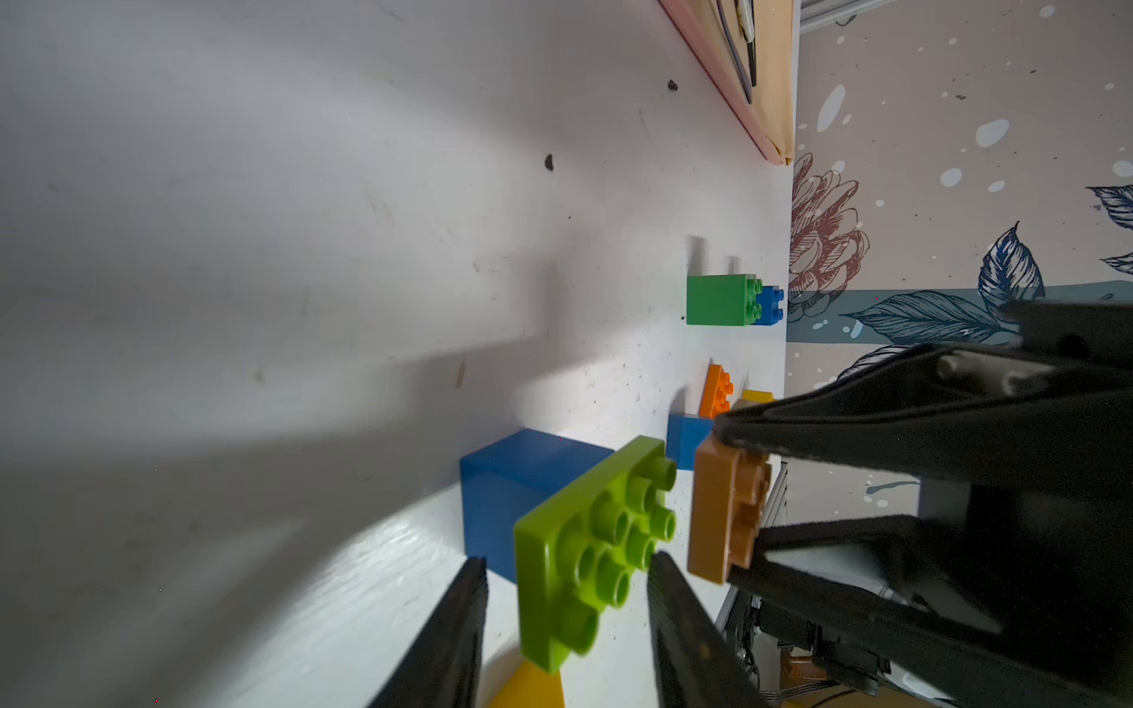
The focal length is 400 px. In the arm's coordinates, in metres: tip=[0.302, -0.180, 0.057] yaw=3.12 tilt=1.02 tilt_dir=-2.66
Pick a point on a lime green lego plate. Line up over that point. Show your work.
Lime green lego plate: pixel (588, 553)
Spot straight below the gripper: (564, 571)
Offset right in the picture ≈ 0.000 m
Offset up in the picture ≈ 0.006 m
Picture right, in the arm's axes = (cos(yaw), sin(yaw)) = (cos(3.12), sin(3.12)) = (-1.000, 0.022)
Picture up, in the arm's axes = (-sin(yaw), cos(yaw)) = (-0.022, -1.000)
Move = offset right × picture right + offset up × picture up = 0.000 × (-1.000, 0.022) + 0.006 × (-0.022, -1.000) = (0.000, -0.006) m
New position = tip + move = (0.302, -0.180) + (0.000, -0.006) = (0.302, -0.186) m
Distance to move = √(0.000² + (-0.006)²) = 0.006 m
Lined up before the move (within 0.02 m)? 0.006 < 0.02, so yes
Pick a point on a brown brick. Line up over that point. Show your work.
Brown brick: pixel (727, 514)
Spot straight below the gripper: (564, 571)
Offset right in the picture ≈ 0.033 m
Offset up in the picture ≈ 0.008 m
Picture right, in the arm's axes = (cos(yaw), sin(yaw)) = (cos(3.12), sin(3.12)) = (-1.000, 0.022)
Picture up, in the arm's axes = (-sin(yaw), cos(yaw)) = (-0.022, -1.000)
Move = offset right × picture right + offset up × picture up = 0.033 × (-1.000, 0.022) + 0.008 × (-0.022, -1.000) = (-0.033, -0.007) m
New position = tip + move = (0.302, -0.180) + (-0.033, -0.007) = (0.269, -0.187) m
Distance to move = √((-0.033)² + (-0.007)²) = 0.034 m
Lined up before the move (within 0.02 m)? 0.034 ≥ 0.02, so no
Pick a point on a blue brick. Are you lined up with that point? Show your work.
Blue brick: pixel (514, 485)
Spot straight below the gripper: (564, 571)
Offset right in the picture ≈ 0.008 m, ignoring height (the point only appears left of the landing spot because of the viewpoint)
Offset up in the picture ≈ 0.012 m
Picture right, in the arm's axes = (cos(yaw), sin(yaw)) = (cos(3.12), sin(3.12)) = (-1.000, 0.022)
Picture up, in the arm's axes = (-sin(yaw), cos(yaw)) = (-0.022, -1.000)
Move = offset right × picture right + offset up × picture up = 0.008 × (-1.000, 0.022) + 0.012 × (-0.022, -1.000) = (-0.008, -0.012) m
New position = tip + move = (0.302, -0.180) + (-0.008, -0.012) = (0.294, -0.192) m
Distance to move = √((-0.008)² + (-0.012)²) = 0.014 m
Lined up (within 0.02 m)? 0.014 < 0.02, so yes
